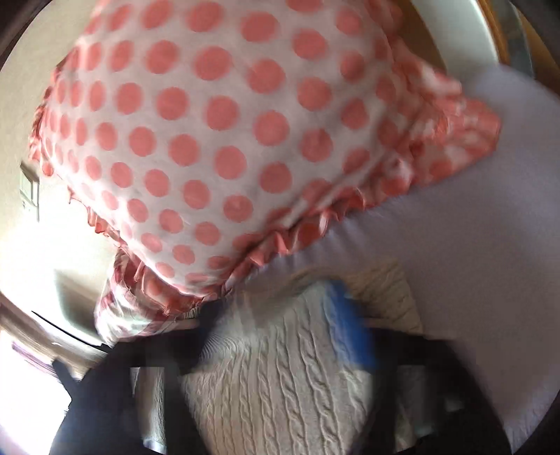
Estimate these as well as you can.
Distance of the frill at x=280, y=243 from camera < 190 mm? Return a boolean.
False
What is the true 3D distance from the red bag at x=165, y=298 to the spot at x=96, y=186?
I can't tell, because I don't see any red bag.
